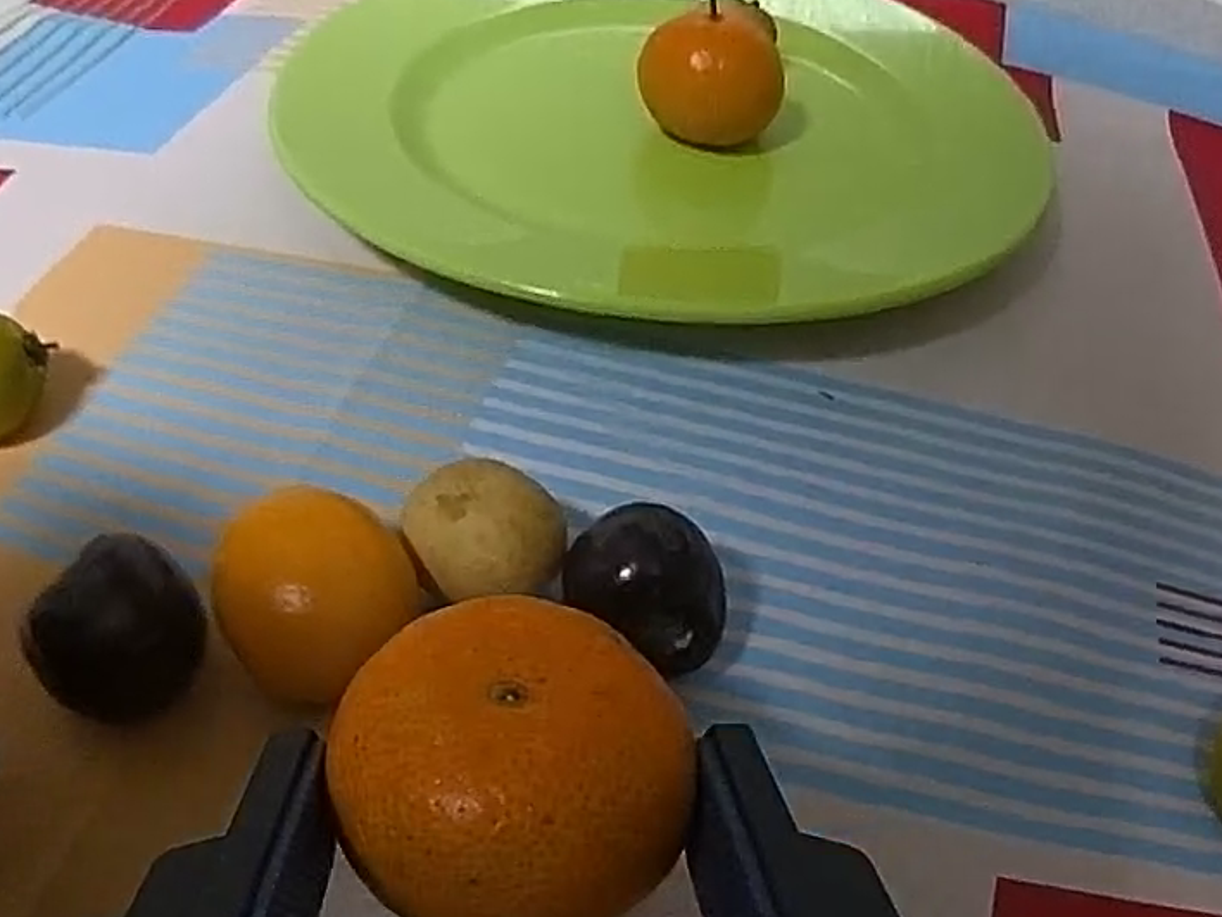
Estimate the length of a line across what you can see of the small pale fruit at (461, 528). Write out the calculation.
Real span ≈ 2.5 cm
Edge pixels: (405, 535), (563, 518)
Span in pixels = √((563 − 405)² + (535 − 518)²) = 159 px
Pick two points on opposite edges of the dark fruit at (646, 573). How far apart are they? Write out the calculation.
Real span ≈ 2.7 cm
Edge pixels: (588, 530), (723, 631)
Span in pixels = √((723 − 588)² + (631 − 530)²) = 169 px
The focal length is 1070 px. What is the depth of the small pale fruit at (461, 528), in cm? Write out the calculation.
Distance = focal length × real span ÷ span in pixels = 1070 × 2.5 ÷ 159 = 16.8 cm
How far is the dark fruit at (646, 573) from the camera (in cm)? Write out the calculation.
Distance = focal length × real span ÷ span in pixels = 1070 × 2.7 ÷ 169 = 17.1 cm
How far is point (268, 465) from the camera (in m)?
0.21
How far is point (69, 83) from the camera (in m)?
0.34
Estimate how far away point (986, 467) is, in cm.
20.6
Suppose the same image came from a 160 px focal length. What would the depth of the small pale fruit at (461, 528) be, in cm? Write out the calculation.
Distance = focal length × real span ÷ span in pixels = 160 × 2.5 ÷ 159 = 2.5 cm
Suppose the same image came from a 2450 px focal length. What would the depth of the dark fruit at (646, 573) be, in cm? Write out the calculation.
Distance = focal length × real span ÷ span in pixels = 2450 × 2.7 ÷ 169 = 39.1 cm
